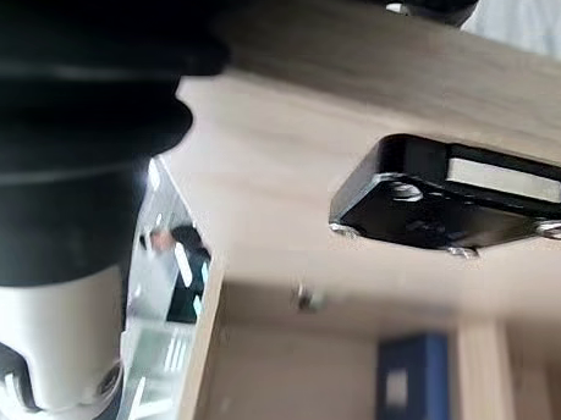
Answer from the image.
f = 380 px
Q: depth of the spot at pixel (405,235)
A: ~11.9 cm
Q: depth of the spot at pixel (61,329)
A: ~10.5 cm
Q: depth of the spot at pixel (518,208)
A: ~9.6 cm
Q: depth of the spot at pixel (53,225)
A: ~8.1 cm
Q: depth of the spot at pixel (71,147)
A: ~6.9 cm
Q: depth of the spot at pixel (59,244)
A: ~8.6 cm
